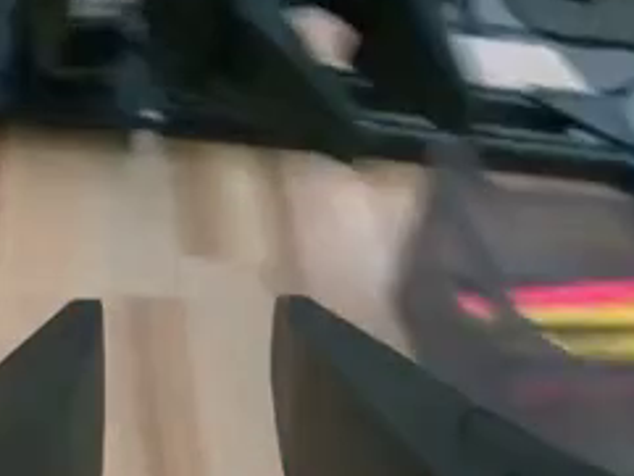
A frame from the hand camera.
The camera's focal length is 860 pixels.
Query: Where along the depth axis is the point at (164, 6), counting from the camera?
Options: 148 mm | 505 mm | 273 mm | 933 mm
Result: 273 mm
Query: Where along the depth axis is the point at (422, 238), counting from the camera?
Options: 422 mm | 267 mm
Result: 422 mm
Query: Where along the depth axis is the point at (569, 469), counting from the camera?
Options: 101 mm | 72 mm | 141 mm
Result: 72 mm
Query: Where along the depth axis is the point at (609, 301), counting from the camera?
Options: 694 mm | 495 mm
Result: 495 mm
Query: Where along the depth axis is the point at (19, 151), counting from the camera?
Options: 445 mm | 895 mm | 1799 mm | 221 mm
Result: 445 mm
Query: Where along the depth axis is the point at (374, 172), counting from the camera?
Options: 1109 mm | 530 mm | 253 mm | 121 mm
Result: 530 mm
